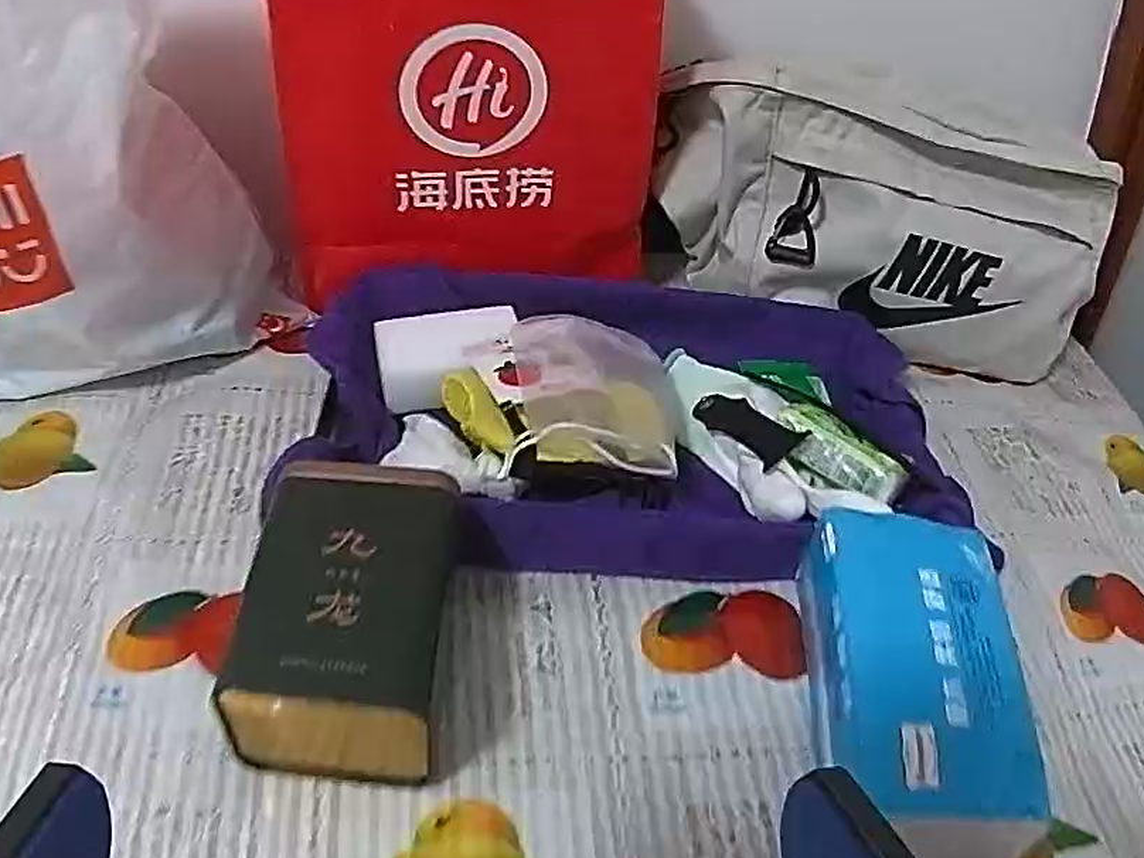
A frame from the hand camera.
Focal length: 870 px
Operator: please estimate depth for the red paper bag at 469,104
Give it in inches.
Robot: 18.3 inches.
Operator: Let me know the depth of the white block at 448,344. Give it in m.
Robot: Around 0.469 metres.
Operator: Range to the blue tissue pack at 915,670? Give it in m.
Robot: Around 0.305 metres.
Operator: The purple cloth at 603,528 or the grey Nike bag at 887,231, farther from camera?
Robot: That's the grey Nike bag.
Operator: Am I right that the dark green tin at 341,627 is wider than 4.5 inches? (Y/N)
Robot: N.
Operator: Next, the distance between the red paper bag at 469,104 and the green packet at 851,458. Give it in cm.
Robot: Around 29.2 centimetres.
